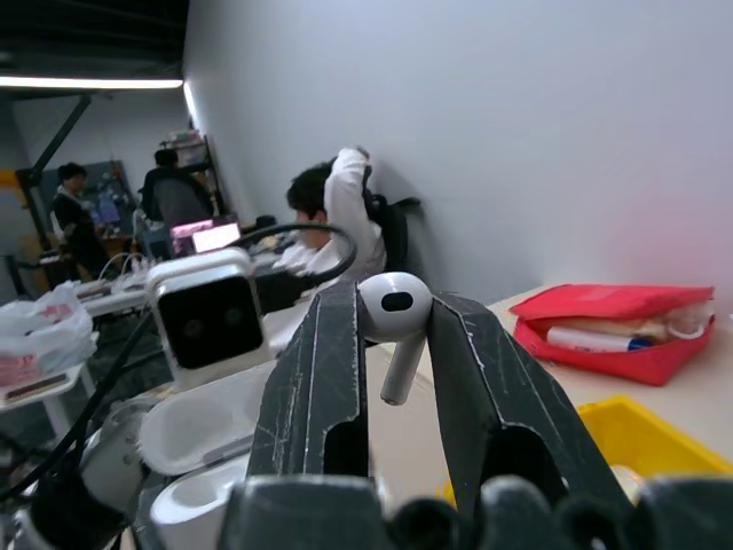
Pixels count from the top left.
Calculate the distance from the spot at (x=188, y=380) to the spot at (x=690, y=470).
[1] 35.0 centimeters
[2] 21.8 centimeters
1
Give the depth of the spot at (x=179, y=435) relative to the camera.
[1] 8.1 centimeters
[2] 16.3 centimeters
2
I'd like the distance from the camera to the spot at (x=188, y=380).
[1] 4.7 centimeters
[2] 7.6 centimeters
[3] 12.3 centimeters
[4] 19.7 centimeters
4
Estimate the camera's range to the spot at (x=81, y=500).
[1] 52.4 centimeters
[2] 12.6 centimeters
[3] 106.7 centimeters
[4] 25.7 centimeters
4
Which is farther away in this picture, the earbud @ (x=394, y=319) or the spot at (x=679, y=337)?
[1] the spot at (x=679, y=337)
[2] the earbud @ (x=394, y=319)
1
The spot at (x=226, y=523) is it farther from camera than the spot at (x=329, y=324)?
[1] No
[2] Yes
1
